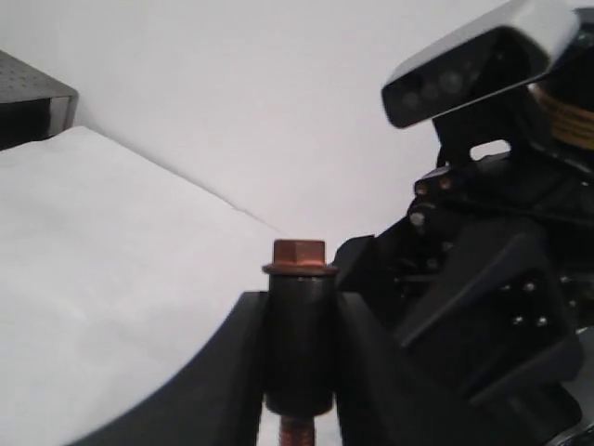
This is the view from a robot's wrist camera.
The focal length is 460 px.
Q1. Which is closer to where the photo was taken from, the spot at <500, 278> or the black sleeve seen at <299, 345>?
1) the spot at <500, 278>
2) the black sleeve seen at <299, 345>
A1. 2

Q2. Looking at this photo, what's the depth of the spot at <569, 227>?
1) 16.2 centimetres
2) 47.5 centimetres
3) 27.7 centimetres
A2. 1

Q3. If I'm looking through this camera, how far away is the spot at <75, 385>?
1) 22.6 centimetres
2) 39.8 centimetres
A3. 2

Q4. Is it the spot at <178, 164> or the spot at <568, 205> that's closer to the camera?
1) the spot at <568, 205>
2) the spot at <178, 164>
A4. 1

Q5. distance camera the spot at <20, 43>
1) 140.3 centimetres
2) 79.7 centimetres
A5. 2

